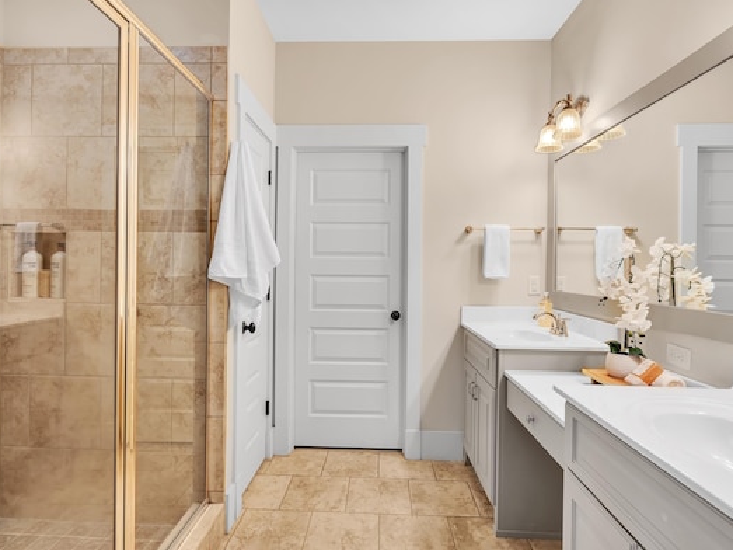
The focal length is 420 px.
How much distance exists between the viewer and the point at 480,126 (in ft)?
8.88

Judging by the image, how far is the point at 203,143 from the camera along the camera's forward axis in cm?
190

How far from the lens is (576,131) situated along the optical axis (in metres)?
2.26

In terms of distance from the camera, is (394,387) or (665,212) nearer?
(665,212)

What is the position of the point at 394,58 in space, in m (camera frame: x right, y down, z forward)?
(0.18, -1.41, 2.71)

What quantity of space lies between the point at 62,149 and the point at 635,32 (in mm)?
2262

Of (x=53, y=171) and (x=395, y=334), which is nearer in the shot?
(x=53, y=171)

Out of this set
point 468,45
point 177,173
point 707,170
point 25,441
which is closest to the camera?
point 25,441

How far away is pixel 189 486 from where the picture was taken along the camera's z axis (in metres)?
1.83

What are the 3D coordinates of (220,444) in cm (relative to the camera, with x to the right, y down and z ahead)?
(-68, 78, 196)

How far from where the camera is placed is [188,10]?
189cm

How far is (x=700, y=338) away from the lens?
1.49 meters

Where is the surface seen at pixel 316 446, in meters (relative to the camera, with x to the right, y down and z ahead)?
(-0.34, 1.15, 2.86)

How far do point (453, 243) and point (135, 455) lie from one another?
204 cm

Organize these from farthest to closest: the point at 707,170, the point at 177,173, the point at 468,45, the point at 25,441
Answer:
1. the point at 468,45
2. the point at 177,173
3. the point at 707,170
4. the point at 25,441

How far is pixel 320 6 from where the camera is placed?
7.70ft

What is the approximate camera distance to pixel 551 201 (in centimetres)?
264

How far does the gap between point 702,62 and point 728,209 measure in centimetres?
53

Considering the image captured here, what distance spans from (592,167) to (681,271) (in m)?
0.85

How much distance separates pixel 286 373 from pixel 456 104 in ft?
6.80

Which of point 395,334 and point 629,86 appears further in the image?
point 395,334

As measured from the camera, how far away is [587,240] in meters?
2.18

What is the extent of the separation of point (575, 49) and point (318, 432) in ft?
9.29
